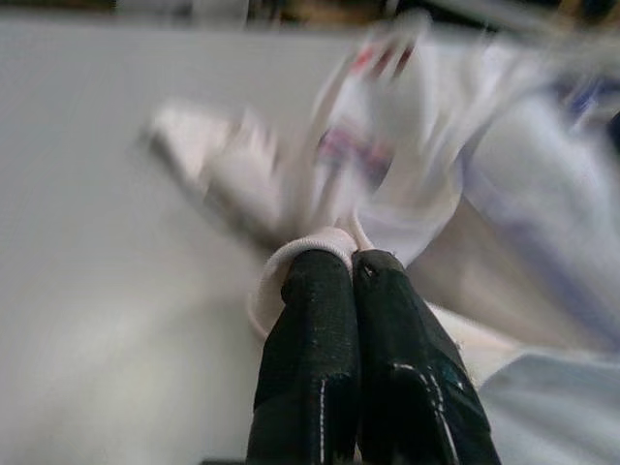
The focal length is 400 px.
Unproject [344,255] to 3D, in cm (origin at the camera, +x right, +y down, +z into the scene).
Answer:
(0.7, 0.4, 8.9)

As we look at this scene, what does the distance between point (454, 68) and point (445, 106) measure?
25 millimetres

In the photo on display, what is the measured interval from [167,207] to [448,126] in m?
0.182

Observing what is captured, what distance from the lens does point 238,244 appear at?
248 mm

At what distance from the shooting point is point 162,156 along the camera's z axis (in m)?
0.308

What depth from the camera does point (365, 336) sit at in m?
0.065

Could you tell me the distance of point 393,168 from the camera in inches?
8.69

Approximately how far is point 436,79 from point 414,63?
1.8 cm

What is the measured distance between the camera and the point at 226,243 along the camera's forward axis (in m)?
0.248

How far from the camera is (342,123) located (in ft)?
0.779

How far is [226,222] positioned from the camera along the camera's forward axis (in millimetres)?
263

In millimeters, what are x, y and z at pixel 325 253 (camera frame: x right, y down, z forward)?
(3, 3, 86)

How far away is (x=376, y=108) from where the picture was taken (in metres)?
0.236

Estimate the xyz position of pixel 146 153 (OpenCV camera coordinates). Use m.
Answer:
(-0.130, -0.066, 0.310)

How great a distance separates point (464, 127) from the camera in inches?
7.86
